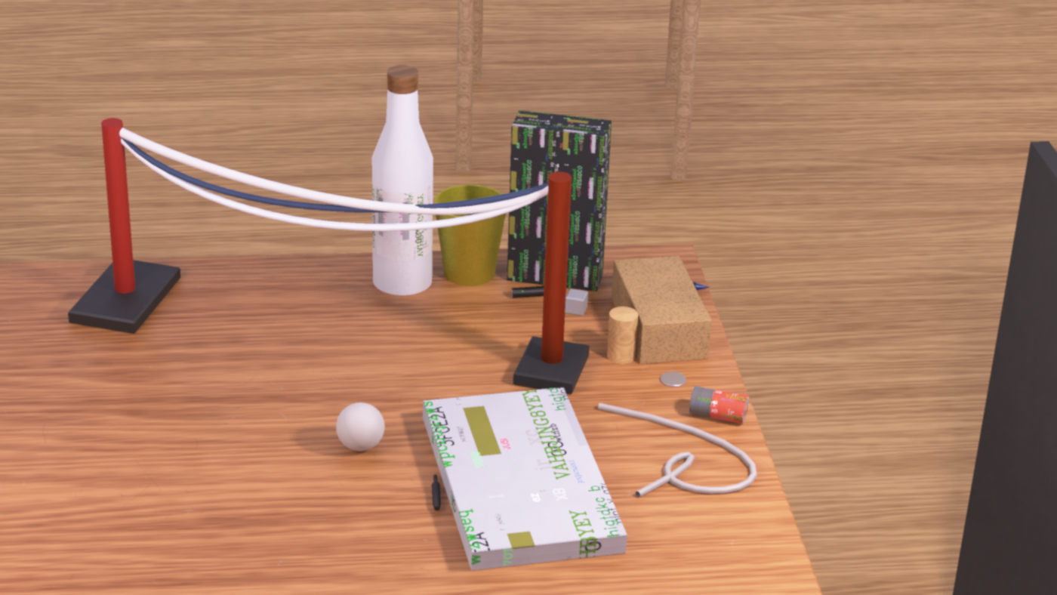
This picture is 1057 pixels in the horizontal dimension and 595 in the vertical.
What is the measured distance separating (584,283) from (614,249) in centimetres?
9.3

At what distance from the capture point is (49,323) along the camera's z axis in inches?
78.96

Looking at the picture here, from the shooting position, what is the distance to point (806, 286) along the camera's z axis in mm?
3329

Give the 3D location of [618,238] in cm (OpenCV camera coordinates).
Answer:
(15.0, -9.7, 344.5)

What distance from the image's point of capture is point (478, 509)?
173.4 centimetres

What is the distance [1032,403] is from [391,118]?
75.5 cm

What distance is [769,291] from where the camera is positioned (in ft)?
10.861

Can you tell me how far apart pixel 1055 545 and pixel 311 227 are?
1.629 m

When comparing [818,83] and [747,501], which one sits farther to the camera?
[818,83]

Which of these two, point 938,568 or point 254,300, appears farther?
point 938,568

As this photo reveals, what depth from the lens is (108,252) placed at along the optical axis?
335.2 cm

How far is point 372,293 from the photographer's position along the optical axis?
6.806 ft

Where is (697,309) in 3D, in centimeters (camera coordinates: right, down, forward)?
(16.2, 1.2, 198.0)

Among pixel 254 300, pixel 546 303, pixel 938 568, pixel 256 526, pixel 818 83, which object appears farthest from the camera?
pixel 818 83

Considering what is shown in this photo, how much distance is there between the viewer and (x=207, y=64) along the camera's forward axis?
3995 millimetres

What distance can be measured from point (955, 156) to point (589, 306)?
185.0cm

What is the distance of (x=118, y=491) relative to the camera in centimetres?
177.4
